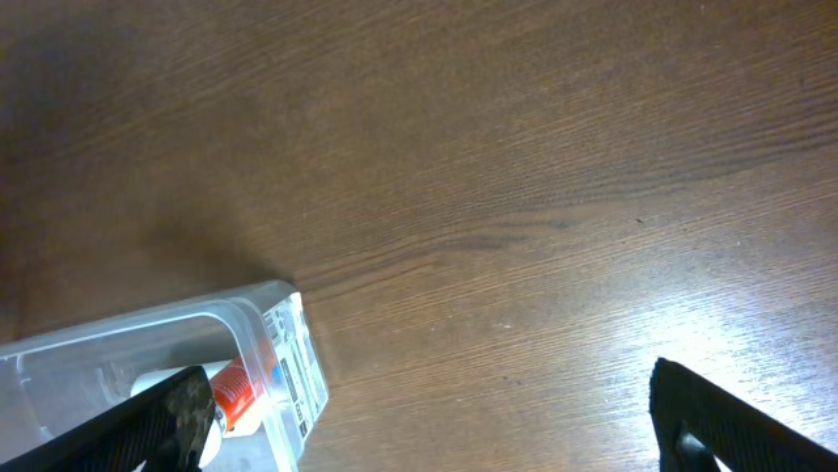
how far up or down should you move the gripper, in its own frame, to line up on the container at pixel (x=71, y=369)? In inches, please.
The gripper should go 7.8in down.
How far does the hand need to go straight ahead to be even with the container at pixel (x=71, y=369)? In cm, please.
Roughly 22.1cm.
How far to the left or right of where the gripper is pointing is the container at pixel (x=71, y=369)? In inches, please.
12.3in left, roughly.
